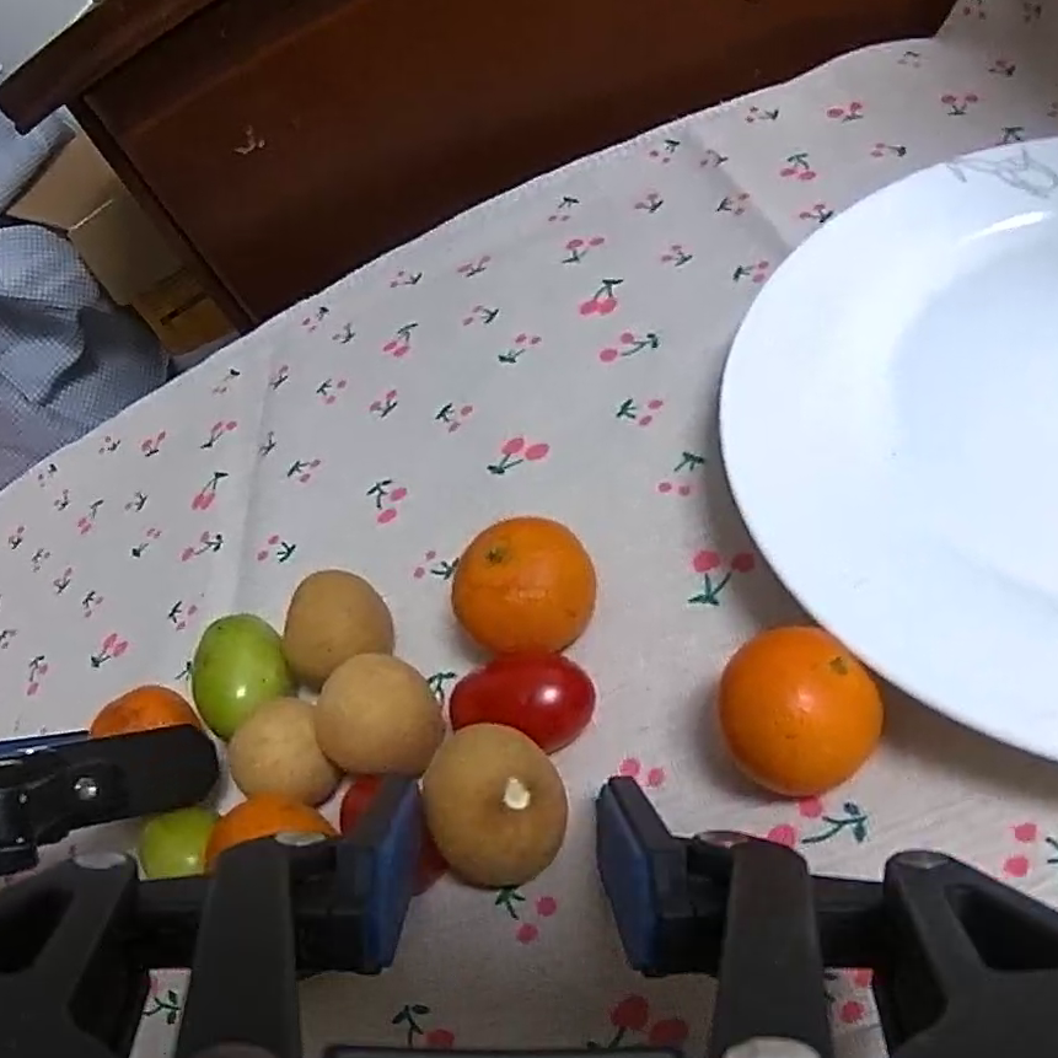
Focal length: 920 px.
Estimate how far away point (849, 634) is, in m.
0.153
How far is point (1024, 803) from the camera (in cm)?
13.5
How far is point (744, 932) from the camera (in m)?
0.078
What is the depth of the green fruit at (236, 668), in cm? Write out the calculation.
Physical size ≈ 2.7 cm
Edge pixels: (194, 700), (280, 637)
Apparent size = sqrt((280 - 194)^2 + (700 - 637)^2) = 107 px
Depth = focal length * physical size / apparent size = 920 * 2.7 / 107 = 23.2 cm
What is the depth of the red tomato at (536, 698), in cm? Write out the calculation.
Physical size ≈ 2.8 cm
Edge pixels: (461, 680), (593, 713)
Apparent size = sqrt((593 - 461)^2 + (713 - 680)^2) = 136 px
Depth = focal length * physical size / apparent size = 920 * 2.8 / 136 = 18.9 cm
